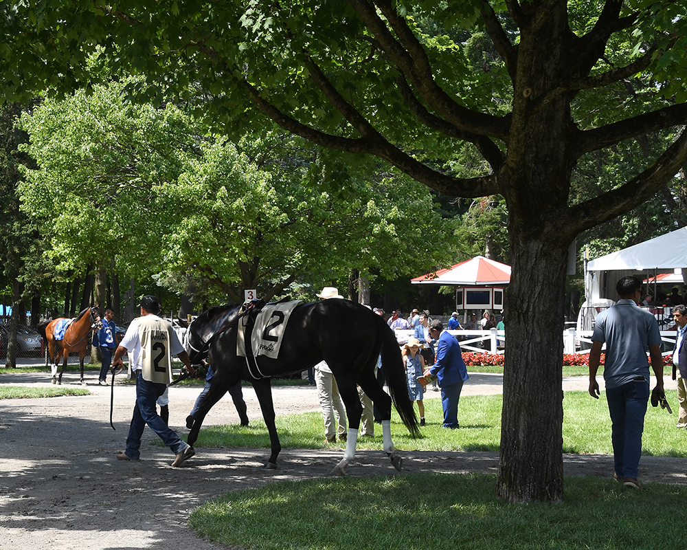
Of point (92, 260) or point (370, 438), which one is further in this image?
point (92, 260)

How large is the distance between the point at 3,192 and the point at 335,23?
73.8ft

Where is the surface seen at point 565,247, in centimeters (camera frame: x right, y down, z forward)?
(191, -24, 676)

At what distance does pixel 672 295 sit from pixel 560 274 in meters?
21.9

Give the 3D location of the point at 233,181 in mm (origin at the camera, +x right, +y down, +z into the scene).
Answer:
(-2923, -2486, 20766)

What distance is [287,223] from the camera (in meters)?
21.9

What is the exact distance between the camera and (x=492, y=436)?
1151 cm

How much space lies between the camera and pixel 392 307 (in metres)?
50.7

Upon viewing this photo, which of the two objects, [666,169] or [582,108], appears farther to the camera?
[582,108]

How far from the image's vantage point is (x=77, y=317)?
2167 centimetres

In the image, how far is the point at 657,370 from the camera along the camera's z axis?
26.3 feet

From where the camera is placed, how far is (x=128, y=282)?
47.8 metres

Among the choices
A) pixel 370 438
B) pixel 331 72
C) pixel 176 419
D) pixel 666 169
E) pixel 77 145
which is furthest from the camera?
pixel 77 145

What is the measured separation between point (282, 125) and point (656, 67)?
352 centimetres

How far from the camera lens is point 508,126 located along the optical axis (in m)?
7.02

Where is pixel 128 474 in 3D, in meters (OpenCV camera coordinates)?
(-2.33, 2.16, 8.48)

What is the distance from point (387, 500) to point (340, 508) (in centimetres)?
47

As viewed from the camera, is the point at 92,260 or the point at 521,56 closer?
the point at 521,56

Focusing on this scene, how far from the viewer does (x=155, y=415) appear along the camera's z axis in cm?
895

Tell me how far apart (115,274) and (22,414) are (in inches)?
658

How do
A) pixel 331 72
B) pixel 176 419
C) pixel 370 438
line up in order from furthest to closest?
pixel 176 419 → pixel 370 438 → pixel 331 72

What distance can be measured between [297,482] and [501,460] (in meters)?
2.05

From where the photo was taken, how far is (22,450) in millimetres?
10156
